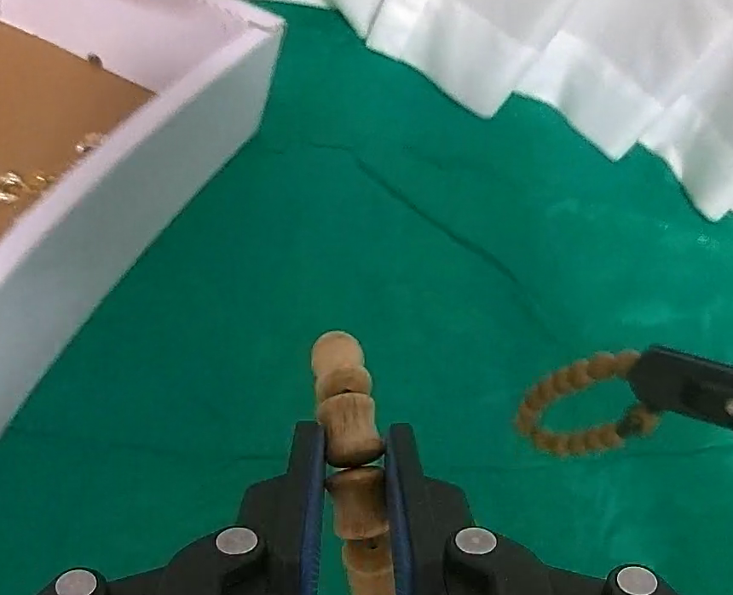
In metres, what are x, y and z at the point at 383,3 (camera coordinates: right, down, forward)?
(0.019, -0.285, 0.454)

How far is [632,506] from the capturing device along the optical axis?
32.6 centimetres

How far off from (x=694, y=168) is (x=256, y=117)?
1.748 ft

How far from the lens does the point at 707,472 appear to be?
0.364 meters

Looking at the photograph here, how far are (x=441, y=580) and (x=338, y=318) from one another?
0.855 ft

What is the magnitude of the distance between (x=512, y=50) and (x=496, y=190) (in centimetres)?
13.7

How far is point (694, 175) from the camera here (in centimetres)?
55.9

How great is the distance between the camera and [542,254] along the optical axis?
1.372 ft

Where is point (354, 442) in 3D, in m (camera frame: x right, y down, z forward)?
(-0.003, 0.032, 0.114)

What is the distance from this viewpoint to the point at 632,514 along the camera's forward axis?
32.2 cm

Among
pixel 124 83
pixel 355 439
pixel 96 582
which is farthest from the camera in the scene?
pixel 124 83

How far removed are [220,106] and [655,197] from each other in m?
0.483

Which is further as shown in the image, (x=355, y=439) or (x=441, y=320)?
(x=441, y=320)

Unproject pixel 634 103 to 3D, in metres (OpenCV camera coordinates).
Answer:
(0.292, -0.211, 0.491)

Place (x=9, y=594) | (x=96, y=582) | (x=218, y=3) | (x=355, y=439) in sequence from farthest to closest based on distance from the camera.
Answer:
1. (x=218, y=3)
2. (x=9, y=594)
3. (x=355, y=439)
4. (x=96, y=582)

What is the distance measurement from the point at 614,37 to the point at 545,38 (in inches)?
4.34

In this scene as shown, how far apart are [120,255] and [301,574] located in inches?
9.86

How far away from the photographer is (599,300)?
41.6cm

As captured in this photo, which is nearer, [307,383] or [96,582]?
[96,582]

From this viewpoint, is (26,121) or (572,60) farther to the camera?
(572,60)

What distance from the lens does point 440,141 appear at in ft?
1.472

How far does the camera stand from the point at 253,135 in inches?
15.08

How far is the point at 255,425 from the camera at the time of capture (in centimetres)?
27.8
